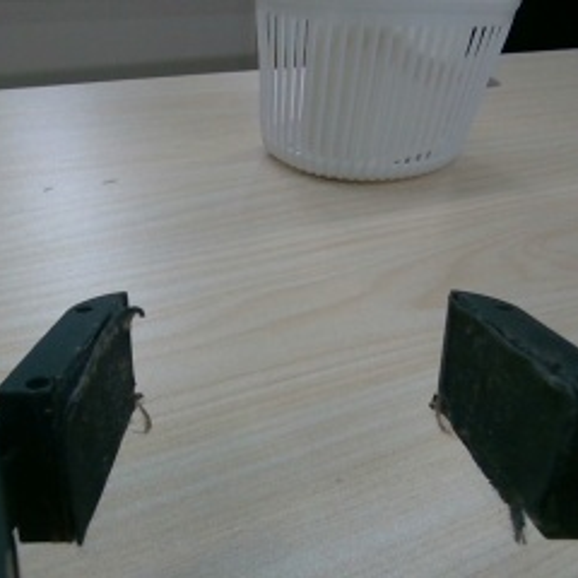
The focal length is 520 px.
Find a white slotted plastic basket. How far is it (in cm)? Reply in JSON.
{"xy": [374, 66], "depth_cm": 25.2}
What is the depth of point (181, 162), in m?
0.314
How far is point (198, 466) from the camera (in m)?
0.147
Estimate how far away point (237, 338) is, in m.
0.190
